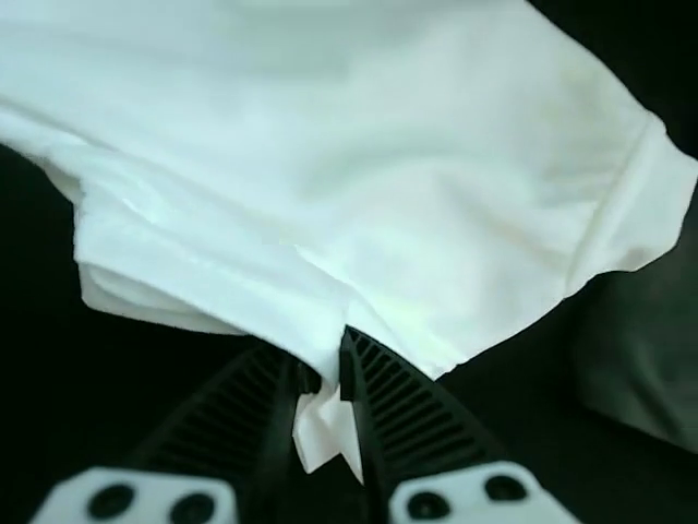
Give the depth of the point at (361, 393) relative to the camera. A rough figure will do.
101 millimeters
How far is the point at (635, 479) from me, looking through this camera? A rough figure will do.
223 millimeters
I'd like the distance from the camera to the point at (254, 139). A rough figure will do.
157 millimeters
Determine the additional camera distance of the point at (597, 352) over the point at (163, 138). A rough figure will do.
52 millimeters
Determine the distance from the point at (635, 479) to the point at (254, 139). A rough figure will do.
221 millimeters
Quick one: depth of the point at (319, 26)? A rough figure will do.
162 millimeters
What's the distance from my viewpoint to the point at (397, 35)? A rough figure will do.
167 millimeters
